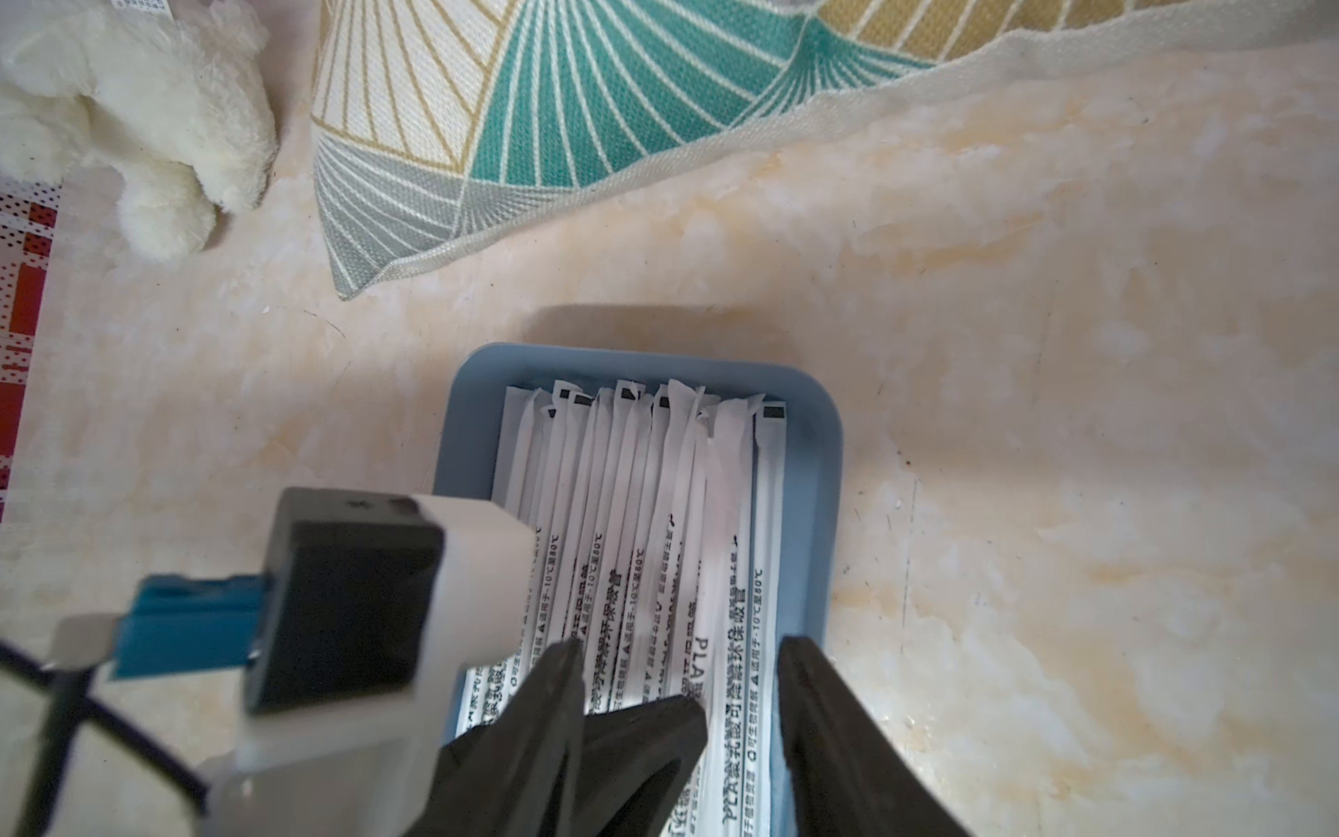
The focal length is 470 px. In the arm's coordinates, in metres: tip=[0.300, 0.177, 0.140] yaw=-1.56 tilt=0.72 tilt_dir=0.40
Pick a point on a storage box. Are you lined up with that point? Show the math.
Storage box: at (815, 508)
Spot straight below the gripper: (762, 587)
Offset right in the picture ~ 0.024 m
Offset up in the picture ~ 0.033 m
Picture right, in the arm's axes = (cos(yaw), sin(yaw)) = (cos(-1.56), sin(-1.56)) = (0.011, -1.000)
Picture up, in the arm's axes = (-sin(yaw), cos(yaw)) = (1.000, 0.011)
Move = offset right * picture right + offset up * picture up = 0.024 * (0.011, -1.000) + 0.033 * (1.000, 0.011) = (0.033, -0.024) m
Target = tip + move = (0.300, 0.177) + (0.033, -0.024) = (0.333, 0.153) m
Length of the move = sqrt(0.033**2 + (-0.024)**2) = 0.041 m
Lined up (within 0.02 m)? 0.041 >= 0.02, so no
